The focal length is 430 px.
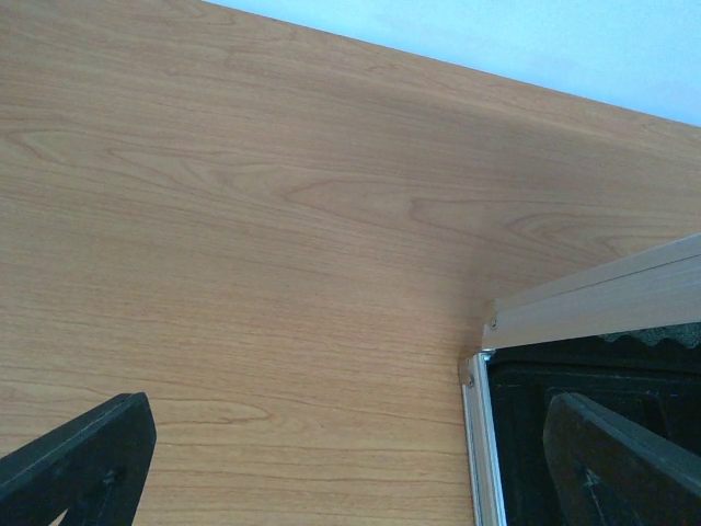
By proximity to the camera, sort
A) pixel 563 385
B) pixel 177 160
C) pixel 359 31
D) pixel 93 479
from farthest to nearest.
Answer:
pixel 359 31 → pixel 177 160 → pixel 563 385 → pixel 93 479

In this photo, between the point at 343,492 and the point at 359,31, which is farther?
the point at 359,31

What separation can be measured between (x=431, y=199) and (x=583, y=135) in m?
0.22

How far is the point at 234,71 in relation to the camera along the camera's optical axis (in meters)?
0.39

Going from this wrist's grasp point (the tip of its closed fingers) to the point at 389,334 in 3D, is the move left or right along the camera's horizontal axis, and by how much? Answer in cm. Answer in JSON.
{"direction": "right", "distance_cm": 3.0}

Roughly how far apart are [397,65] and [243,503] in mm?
411

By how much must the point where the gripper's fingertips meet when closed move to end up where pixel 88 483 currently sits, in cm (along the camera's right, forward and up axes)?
(-4.5, -2.2, -0.3)

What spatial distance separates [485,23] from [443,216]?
21.6cm

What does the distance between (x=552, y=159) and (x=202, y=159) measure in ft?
1.11

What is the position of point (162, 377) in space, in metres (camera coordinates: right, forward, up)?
(-0.114, 0.264, -0.070)

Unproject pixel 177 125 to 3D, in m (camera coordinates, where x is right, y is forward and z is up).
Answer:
(-0.137, 0.346, 0.114)

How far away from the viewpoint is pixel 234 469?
0.25 metres

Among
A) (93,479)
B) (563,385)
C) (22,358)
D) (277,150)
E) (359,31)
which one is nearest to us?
(93,479)

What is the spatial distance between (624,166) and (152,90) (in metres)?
0.47

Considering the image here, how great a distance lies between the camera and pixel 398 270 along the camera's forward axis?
0.34m

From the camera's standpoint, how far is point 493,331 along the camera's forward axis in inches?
11.00

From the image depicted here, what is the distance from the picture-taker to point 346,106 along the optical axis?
0.40m

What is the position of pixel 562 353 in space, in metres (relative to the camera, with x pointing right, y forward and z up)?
(0.148, 0.292, -0.060)

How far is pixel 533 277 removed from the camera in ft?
1.19

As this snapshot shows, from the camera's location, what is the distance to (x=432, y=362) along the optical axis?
31.0cm

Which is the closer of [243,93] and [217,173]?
[217,173]

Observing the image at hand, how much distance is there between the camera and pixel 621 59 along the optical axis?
1.481 ft

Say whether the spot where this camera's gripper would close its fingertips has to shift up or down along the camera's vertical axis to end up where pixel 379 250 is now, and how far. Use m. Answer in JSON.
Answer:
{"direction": "up", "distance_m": 0.046}

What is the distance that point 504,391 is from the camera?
291mm

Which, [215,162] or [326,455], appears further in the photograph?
[215,162]

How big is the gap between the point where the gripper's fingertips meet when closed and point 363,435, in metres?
0.20

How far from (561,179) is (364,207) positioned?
214mm
